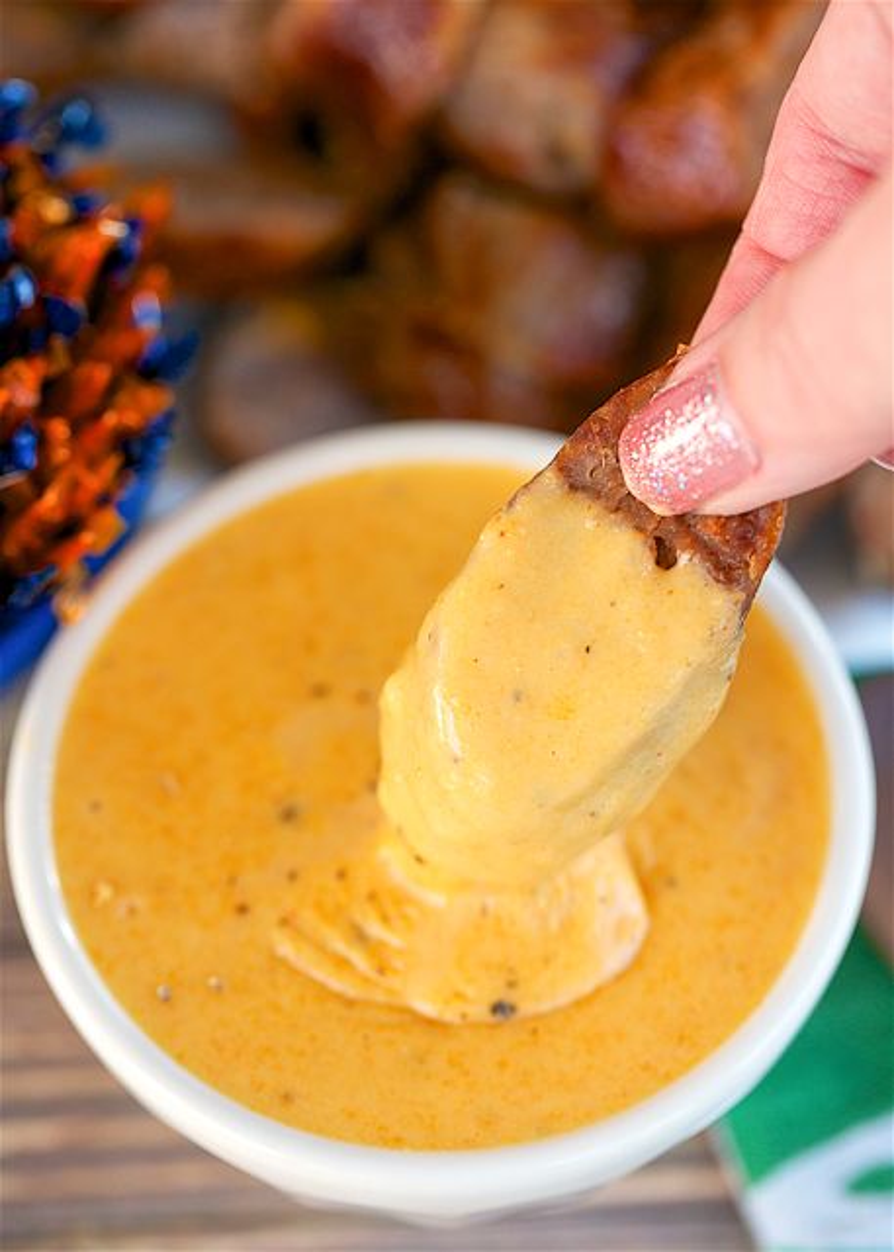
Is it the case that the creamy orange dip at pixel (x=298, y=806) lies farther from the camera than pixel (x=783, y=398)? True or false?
True.

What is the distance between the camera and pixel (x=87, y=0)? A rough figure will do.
367 mm.

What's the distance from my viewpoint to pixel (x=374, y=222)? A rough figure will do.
376 mm.

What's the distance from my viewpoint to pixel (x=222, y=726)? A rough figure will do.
301 mm.

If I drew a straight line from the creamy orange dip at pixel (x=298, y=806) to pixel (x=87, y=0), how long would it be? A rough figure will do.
139 mm.

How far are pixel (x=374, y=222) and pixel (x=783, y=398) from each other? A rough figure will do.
165 mm.

